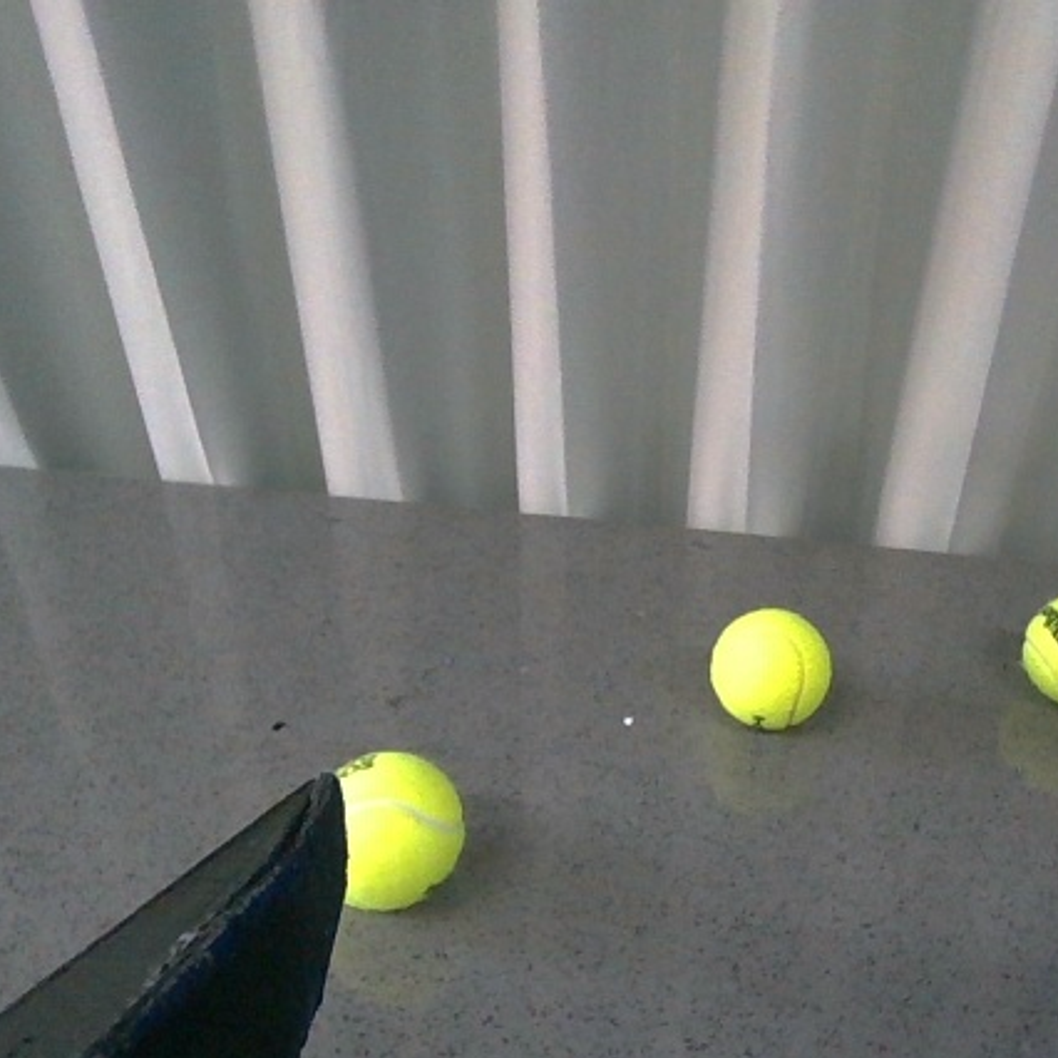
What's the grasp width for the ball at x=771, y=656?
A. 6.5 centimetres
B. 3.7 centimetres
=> A
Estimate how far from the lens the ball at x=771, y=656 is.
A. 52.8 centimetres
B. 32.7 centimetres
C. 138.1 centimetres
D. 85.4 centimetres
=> A
